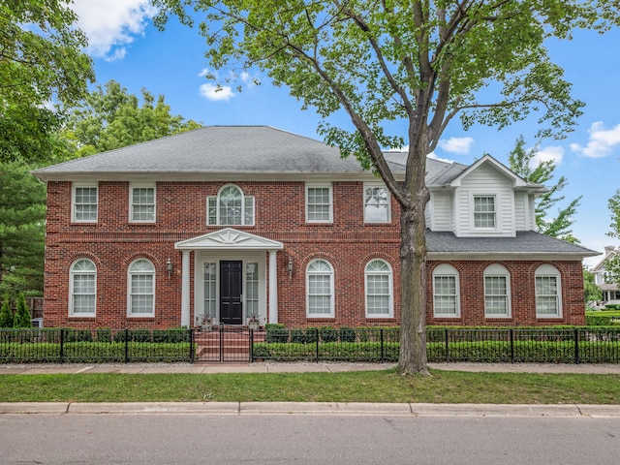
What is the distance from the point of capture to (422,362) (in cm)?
969

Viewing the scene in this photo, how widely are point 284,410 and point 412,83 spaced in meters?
7.49

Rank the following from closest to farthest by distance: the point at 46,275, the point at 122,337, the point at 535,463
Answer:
the point at 535,463 → the point at 122,337 → the point at 46,275

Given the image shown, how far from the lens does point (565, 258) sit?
56.6 ft

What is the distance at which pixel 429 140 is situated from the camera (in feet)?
35.2

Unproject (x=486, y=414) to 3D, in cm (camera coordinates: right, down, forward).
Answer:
(310, 318, 769)

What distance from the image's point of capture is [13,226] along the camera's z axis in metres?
20.7

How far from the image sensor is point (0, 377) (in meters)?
9.62

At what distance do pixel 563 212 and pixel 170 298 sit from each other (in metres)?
27.6

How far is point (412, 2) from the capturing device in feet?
33.6

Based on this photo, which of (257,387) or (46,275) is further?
(46,275)

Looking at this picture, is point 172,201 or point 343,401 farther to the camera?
point 172,201

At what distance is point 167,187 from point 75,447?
38.1 ft

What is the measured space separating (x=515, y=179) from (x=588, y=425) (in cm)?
1309

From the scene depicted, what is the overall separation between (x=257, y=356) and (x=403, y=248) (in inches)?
191

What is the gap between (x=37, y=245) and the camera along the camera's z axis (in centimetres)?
2127

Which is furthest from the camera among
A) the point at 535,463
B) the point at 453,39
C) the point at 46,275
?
the point at 46,275

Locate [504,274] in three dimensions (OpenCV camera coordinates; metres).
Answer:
(7.64, 1.66, 17.27)

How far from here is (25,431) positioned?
6.53 meters

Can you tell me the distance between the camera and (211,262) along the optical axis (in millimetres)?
16453

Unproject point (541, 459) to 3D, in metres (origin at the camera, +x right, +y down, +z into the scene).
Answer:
(2.87, 2.82, 5.45)

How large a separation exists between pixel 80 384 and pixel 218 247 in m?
6.99
